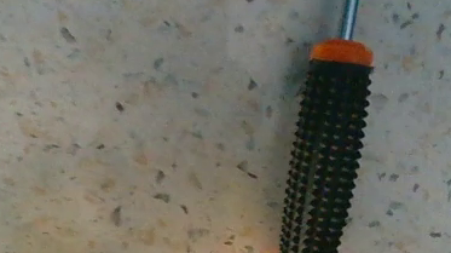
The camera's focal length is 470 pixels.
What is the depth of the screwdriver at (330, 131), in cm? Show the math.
Physical span ≈ 1.2 cm
Edge pixels: (296, 125), (361, 137)
Span in the image = √((361 − 296)² + (137 − 125)²) = 66 px
Depth = focal length × physical span / span in the image = 470 × 1.2 / 66 = 8.5 cm
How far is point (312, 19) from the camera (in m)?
0.094
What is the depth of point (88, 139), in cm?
9.5
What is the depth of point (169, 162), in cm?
9.7
